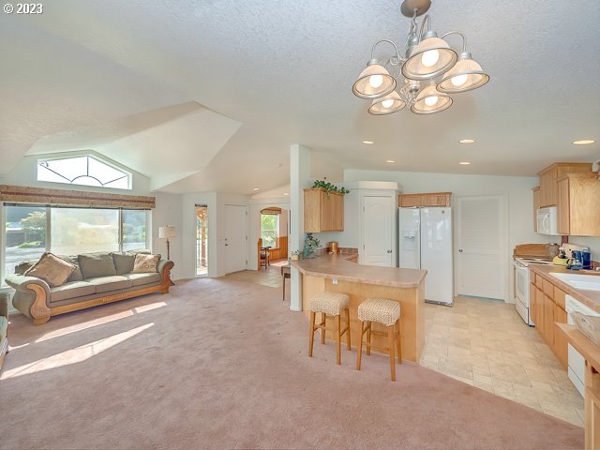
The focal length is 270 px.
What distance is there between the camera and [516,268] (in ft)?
14.3

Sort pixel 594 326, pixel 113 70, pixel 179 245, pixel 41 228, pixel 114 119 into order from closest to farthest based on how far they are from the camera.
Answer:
pixel 594 326
pixel 113 70
pixel 114 119
pixel 41 228
pixel 179 245

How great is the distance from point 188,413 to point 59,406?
1.08m

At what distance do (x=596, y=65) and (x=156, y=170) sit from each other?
660 cm

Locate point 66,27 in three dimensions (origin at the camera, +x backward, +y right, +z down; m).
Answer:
(-1.84, -1.58, -1.33)

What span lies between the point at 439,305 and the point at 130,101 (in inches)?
214

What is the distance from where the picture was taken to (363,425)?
1.94m

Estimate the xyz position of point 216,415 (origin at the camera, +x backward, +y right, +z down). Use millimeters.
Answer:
(-2053, -631, 1434)

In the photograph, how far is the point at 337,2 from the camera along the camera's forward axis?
51.4 inches

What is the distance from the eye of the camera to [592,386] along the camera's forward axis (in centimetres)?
131

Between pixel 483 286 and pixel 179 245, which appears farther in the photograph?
pixel 179 245

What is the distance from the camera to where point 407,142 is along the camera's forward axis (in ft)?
10.9

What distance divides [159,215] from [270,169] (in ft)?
10.1

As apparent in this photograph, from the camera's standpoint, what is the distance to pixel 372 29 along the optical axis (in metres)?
1.46

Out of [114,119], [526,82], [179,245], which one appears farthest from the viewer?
[179,245]

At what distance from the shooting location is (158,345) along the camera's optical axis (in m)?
3.26

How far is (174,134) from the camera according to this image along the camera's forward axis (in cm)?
436

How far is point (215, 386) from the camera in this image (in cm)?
242

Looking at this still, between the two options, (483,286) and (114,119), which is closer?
(114,119)

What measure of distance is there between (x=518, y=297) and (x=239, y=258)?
6.46m

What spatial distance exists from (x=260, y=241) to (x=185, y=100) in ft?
19.1

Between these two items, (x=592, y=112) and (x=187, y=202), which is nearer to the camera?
(x=592, y=112)

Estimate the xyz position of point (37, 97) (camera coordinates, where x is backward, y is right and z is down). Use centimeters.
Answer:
(-252, -242, -118)
